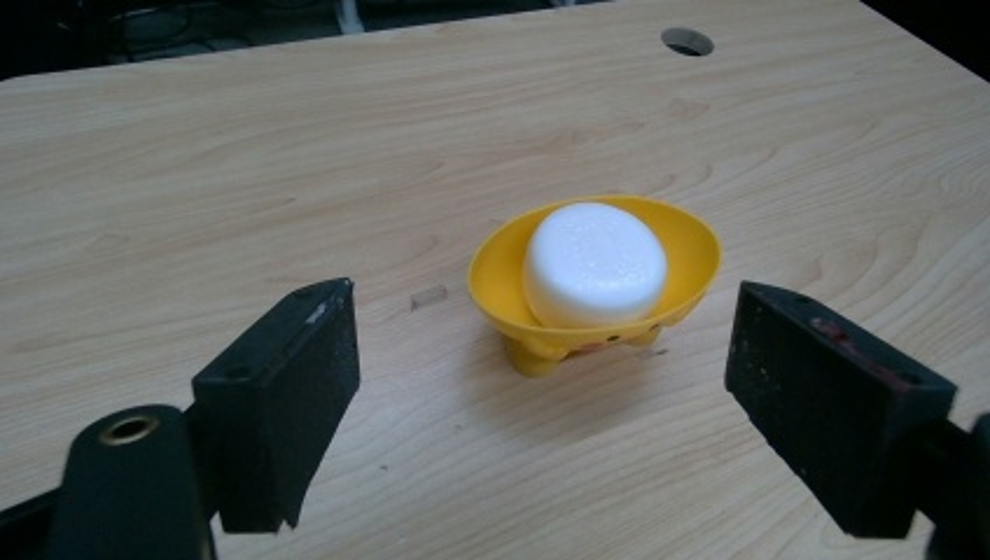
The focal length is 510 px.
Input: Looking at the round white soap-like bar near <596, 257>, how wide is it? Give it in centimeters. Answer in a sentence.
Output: Side to side, the width of the round white soap-like bar near <596, 257> is about 6.4 centimeters.
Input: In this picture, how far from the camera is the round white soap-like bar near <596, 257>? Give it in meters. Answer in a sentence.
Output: Seen from the camera, the round white soap-like bar near <596, 257> lies at a depth of 0.227 meters.
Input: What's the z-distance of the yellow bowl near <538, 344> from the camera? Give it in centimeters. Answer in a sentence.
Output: The yellow bowl near <538, 344> sits 22.1 centimeters from the camera.
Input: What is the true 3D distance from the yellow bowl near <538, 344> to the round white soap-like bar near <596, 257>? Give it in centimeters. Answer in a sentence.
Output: distance from the yellow bowl near <538, 344> to the round white soap-like bar near <596, 257> is roughly 4.7 centimeters
